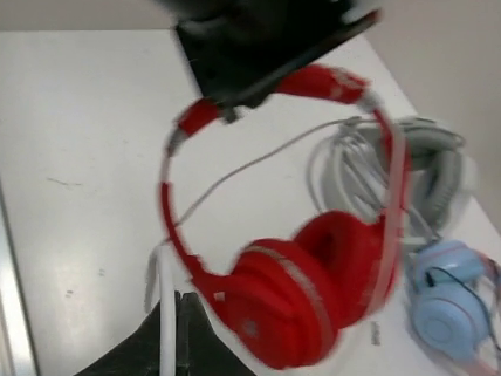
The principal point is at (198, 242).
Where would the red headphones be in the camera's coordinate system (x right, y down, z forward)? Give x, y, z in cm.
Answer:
(5.3, 3.1, 26.9)
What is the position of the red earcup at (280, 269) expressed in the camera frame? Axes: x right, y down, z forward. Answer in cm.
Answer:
(4.9, 1.6, 27.6)
